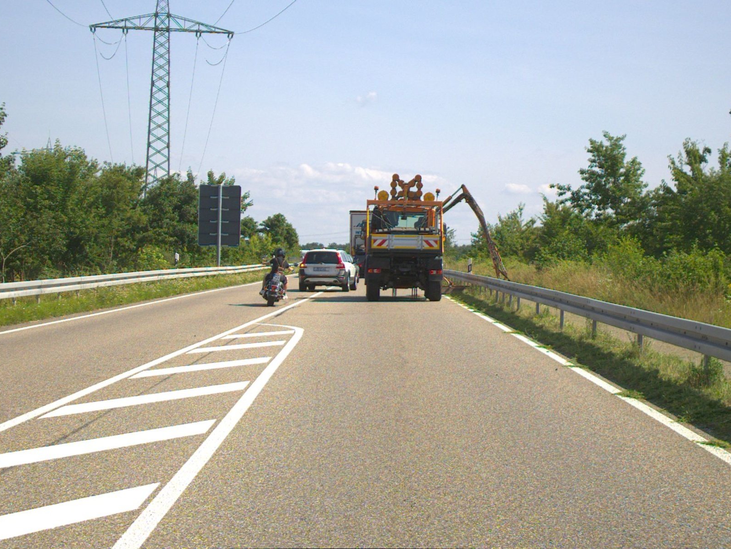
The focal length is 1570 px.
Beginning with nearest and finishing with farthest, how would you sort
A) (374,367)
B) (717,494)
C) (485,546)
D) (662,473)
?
(485,546) → (717,494) → (662,473) → (374,367)

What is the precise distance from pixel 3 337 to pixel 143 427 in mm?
12398

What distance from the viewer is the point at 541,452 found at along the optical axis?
11.7 meters

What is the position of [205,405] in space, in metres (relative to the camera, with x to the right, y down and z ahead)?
(-1.51, 1.23, 14.83)

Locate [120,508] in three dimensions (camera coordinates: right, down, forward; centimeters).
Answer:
(-142, 135, 906)

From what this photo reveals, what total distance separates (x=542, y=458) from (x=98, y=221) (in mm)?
57193

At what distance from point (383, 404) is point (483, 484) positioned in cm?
501

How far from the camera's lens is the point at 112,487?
9.89 m

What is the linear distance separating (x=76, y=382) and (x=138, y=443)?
17.6 ft

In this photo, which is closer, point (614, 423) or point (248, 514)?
point (248, 514)

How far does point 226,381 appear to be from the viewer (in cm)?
1745

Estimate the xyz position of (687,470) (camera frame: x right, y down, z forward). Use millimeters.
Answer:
(2224, 1345, 10843)

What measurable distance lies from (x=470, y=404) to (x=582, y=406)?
3.57 ft

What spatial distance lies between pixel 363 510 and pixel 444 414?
526 centimetres

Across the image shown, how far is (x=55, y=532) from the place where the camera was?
8.31 meters

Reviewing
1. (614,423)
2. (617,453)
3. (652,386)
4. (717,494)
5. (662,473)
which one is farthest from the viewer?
(652,386)

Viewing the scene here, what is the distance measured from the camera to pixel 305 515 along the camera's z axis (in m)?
9.01

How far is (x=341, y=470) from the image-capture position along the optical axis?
10741mm

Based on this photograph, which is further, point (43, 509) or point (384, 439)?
point (384, 439)

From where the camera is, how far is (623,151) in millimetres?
68320

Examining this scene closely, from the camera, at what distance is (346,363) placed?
20.1 meters

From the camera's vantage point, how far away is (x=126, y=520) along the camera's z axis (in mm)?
8755
